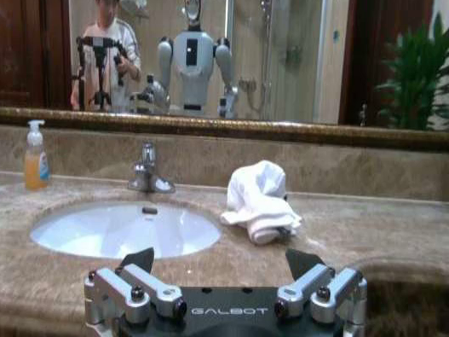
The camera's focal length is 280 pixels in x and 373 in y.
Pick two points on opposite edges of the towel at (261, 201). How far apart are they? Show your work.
Real size ≈ 17.2 cm
Opposite edges: (221, 217), (285, 193)
Apparent size = √((285 - 221)² + (217 - 193)²) = 68 px
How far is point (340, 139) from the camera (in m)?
0.900
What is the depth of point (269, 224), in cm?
57.8
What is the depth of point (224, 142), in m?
0.916
